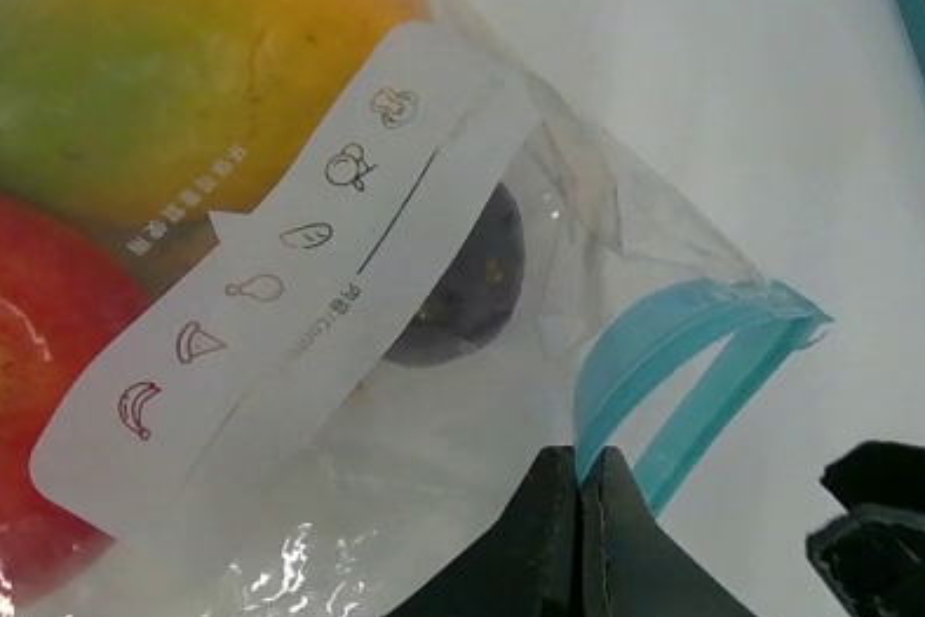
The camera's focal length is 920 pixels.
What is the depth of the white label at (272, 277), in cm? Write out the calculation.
Actual size: about 3.8 cm
Opposite edges: (216, 232), (375, 360)
Size in pixels = sqrt((375 - 216)^2 + (360 - 232)^2) = 204 px
Depth = focal length * actual size / size in pixels = 920 * 3.8 / 204 = 17.1 cm
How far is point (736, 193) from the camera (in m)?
0.352
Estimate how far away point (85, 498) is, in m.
0.160
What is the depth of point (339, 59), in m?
0.187
